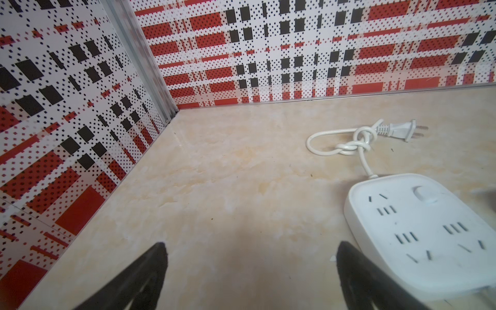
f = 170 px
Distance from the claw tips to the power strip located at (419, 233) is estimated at 157 millimeters.
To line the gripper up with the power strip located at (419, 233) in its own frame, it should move 146 millimeters right and 37 millimeters down.
